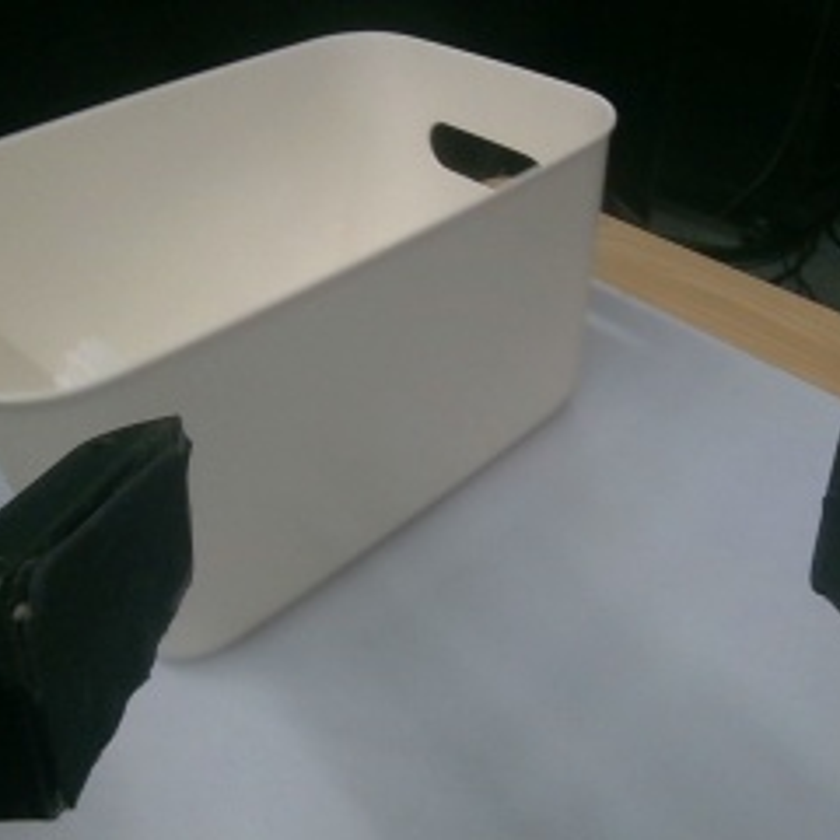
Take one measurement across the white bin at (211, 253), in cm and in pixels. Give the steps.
Real span ≈ 22.2 cm
Edges: (164, 88), (443, 491)
Span in the image = sqrt((443 - 164)^2 + (491 - 88)^2) = 490 px
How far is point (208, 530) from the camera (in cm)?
24.5
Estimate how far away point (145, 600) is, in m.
0.080
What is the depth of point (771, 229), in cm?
162.3
